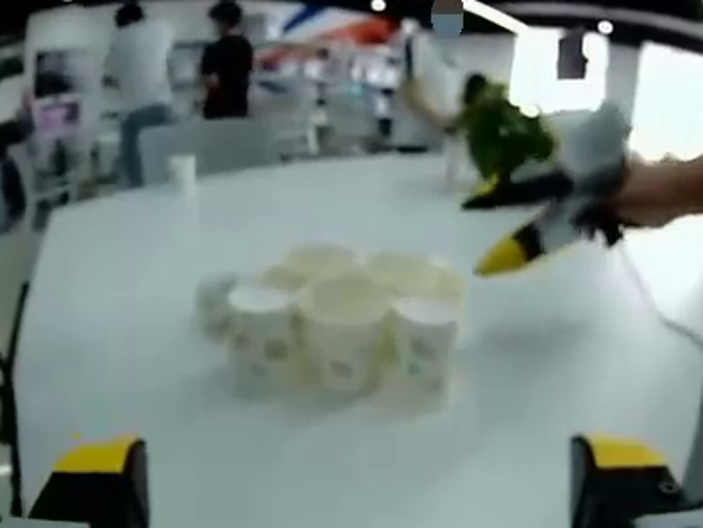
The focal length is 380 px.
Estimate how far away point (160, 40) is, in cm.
179.2
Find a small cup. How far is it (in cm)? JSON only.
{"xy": [211, 292], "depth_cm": 38.3}
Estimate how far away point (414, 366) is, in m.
0.287
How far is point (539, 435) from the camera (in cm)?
27.1
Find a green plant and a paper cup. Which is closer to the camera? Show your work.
Green plant: at (501, 136), depth ≈ 81.7 cm
Paper cup: at (342, 306), depth ≈ 29.3 cm
Depths: 29.3 < 81.7
Closer: paper cup
